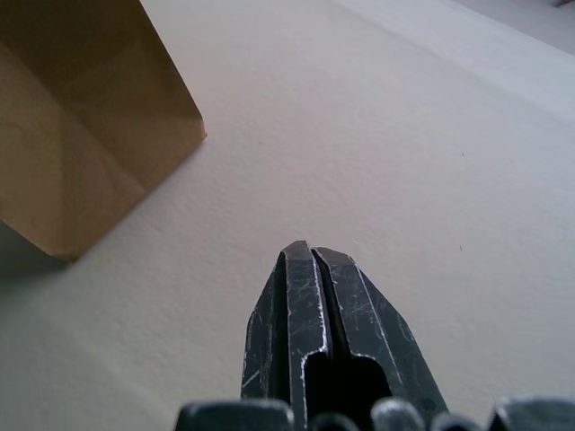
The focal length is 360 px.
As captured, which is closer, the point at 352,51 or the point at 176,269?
the point at 176,269

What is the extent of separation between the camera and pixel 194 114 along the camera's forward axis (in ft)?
0.603

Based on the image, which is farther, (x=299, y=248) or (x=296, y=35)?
(x=296, y=35)

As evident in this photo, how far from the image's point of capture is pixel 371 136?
0.203 meters

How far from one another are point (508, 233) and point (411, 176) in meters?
0.056

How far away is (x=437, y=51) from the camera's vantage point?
0.770 ft

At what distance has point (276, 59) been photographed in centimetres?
22.8

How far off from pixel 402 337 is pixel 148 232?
13.7 centimetres

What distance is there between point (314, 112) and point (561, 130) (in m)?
0.151

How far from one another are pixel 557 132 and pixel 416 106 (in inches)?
3.40

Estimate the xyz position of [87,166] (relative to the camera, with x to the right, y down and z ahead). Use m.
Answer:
(-0.084, -0.021, 0.152)

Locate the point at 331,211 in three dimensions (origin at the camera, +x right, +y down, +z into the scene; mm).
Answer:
(25, -2, 181)

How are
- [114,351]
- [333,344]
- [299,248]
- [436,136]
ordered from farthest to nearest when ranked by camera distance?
[436,136], [114,351], [299,248], [333,344]

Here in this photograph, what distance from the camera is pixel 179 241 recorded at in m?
0.168

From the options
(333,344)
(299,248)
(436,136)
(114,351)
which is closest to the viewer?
(333,344)

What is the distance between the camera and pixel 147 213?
0.573 feet

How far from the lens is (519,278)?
0.169 meters

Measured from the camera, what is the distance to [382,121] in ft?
0.684

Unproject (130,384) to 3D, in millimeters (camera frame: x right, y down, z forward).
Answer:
(-59, 66, 137)

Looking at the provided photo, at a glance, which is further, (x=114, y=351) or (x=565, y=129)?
(x=565, y=129)

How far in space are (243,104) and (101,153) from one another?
3.50 inches

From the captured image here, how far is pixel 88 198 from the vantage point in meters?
0.156

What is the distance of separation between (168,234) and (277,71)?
4.93 inches
